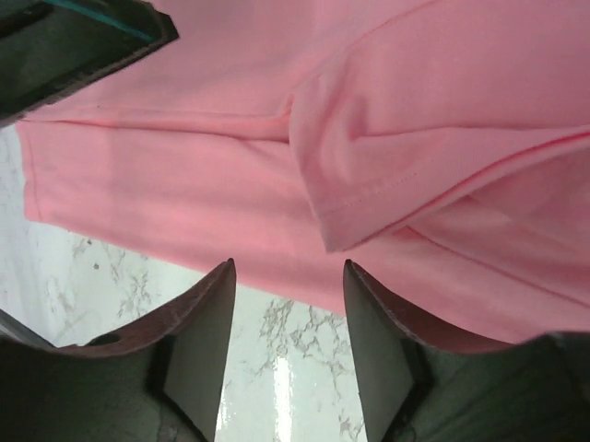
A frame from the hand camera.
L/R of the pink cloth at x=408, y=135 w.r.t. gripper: Right.
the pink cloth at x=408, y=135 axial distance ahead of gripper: 0.050 meters.
